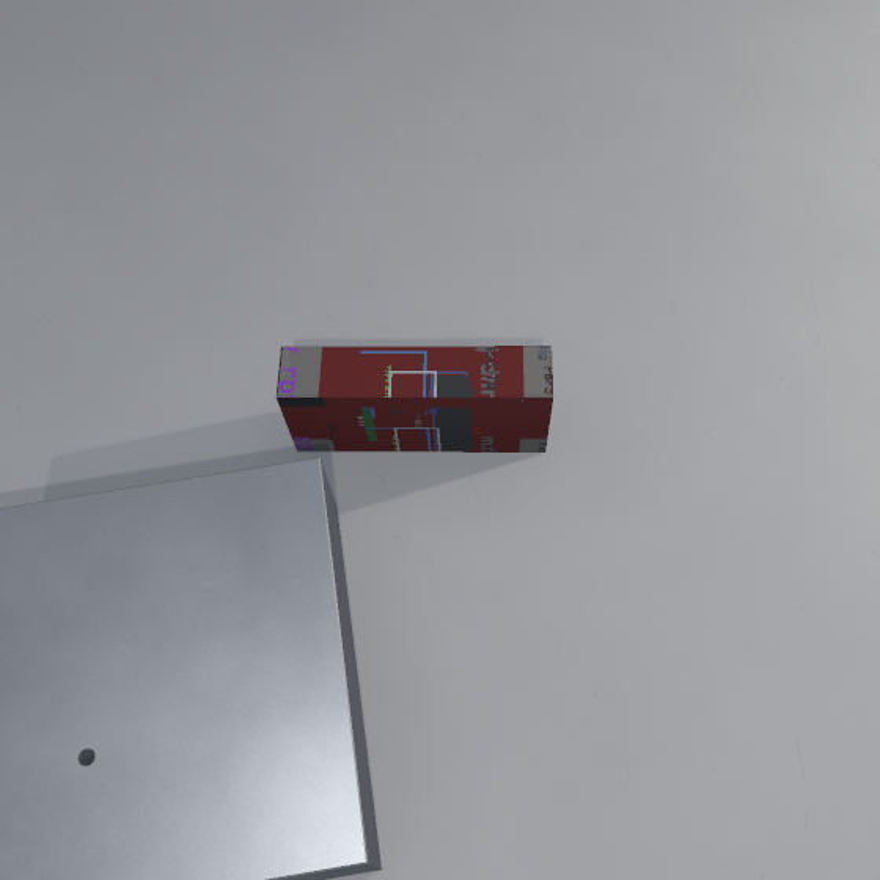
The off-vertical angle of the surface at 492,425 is 0 degrees.
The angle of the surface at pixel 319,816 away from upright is 90 degrees.
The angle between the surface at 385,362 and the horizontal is 0 degrees.
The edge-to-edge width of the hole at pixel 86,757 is 0.5 cm.
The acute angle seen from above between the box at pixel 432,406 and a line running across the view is 1 degree.
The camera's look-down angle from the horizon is 65 degrees.
